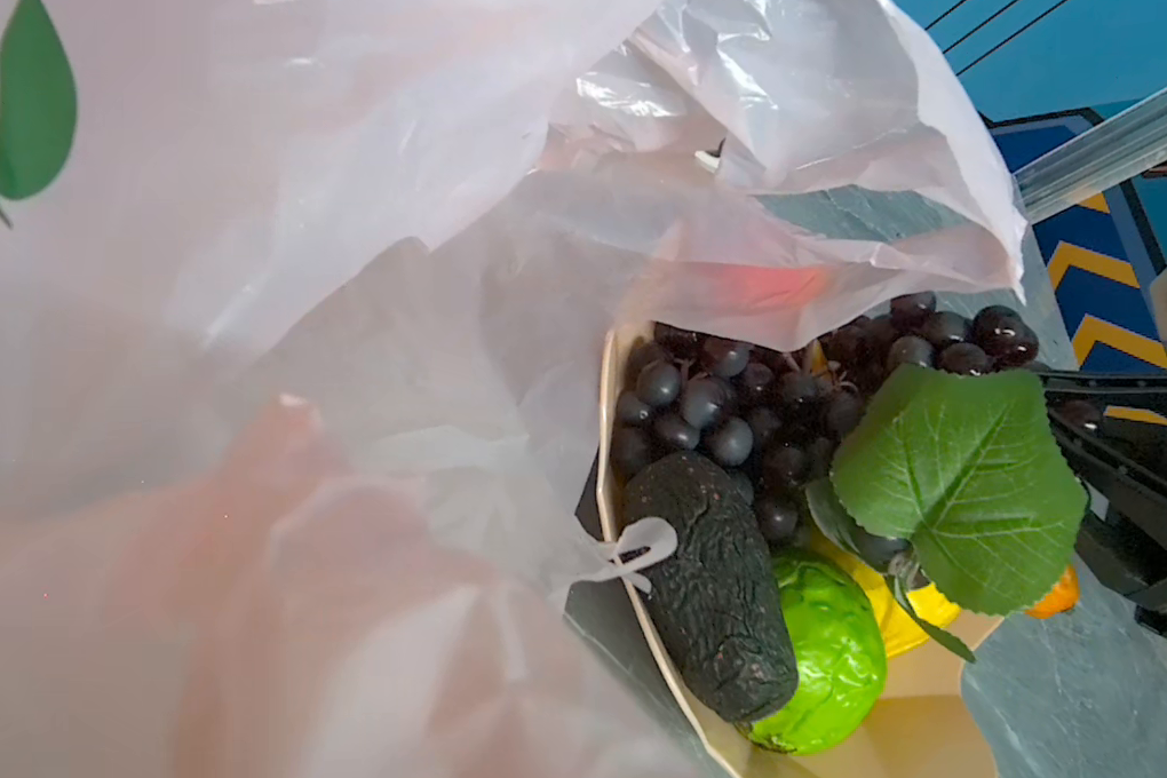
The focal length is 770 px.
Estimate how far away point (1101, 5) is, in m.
0.665
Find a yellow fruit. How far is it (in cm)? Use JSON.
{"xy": [899, 633], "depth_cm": 32.2}
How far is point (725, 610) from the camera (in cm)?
27.0
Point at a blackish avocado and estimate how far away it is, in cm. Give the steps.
Location: (716, 604)
Edge pixels: (647, 603), (773, 574)
Apparent size = √((773 - 647)² + (603 - 574)²) = 129 px
Real size ≈ 4.6 cm
Distance from the camera = focal length · real size / apparent size = 770 · 4.6 / 129 = 27.5 cm
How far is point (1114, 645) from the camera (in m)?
0.561
